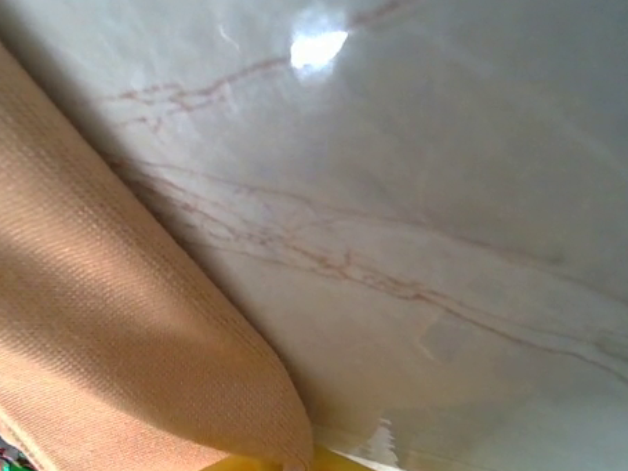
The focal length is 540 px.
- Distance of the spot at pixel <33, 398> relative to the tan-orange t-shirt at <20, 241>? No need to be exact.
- 38 millimetres
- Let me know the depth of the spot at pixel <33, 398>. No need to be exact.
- 92 millimetres
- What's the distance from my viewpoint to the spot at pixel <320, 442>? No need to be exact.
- 97 millimetres
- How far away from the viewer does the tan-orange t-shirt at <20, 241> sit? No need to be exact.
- 70 millimetres
